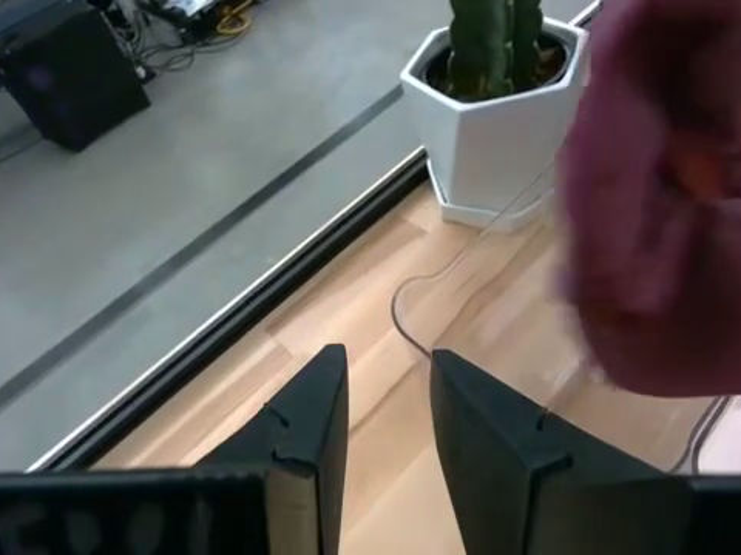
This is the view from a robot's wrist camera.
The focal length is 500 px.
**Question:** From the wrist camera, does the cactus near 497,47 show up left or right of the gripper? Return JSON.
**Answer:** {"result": "right"}

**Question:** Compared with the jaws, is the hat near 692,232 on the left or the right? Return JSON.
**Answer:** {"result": "right"}

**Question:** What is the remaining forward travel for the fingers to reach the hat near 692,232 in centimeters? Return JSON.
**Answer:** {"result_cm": 8.2}

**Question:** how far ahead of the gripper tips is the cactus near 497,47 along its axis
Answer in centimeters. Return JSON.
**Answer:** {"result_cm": 29.4}

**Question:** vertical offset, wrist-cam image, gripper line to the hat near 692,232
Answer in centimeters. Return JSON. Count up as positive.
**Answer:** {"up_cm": 1.0}

